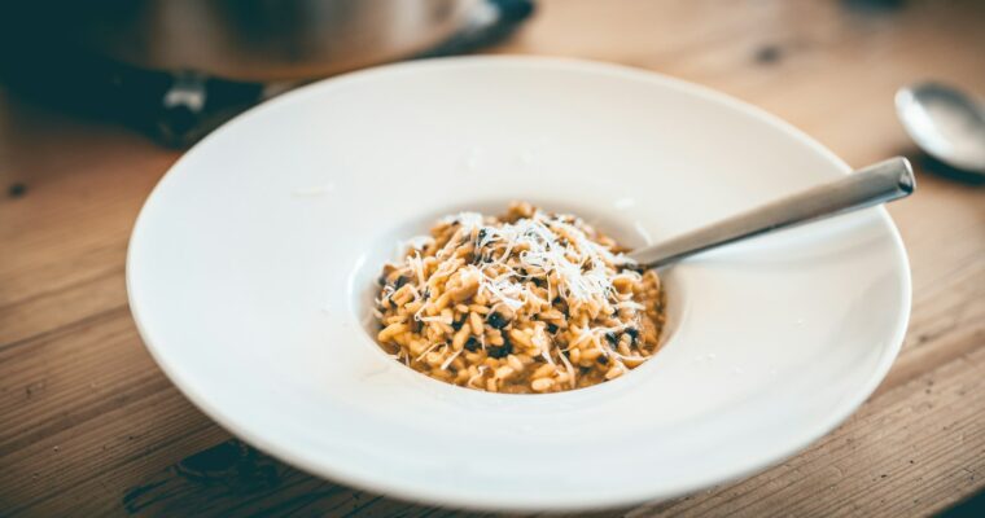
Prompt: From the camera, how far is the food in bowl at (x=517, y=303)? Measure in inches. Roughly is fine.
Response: Approx. 15 in.

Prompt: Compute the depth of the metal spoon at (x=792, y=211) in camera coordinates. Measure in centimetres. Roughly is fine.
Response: Approx. 41 cm.

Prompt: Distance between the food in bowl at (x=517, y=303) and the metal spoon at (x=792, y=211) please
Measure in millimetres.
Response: Approx. 104 mm.

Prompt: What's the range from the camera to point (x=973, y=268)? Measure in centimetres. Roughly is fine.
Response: Approx. 48 cm.

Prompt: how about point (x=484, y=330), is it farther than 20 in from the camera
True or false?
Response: False.

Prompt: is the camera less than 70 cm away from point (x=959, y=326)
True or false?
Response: True.

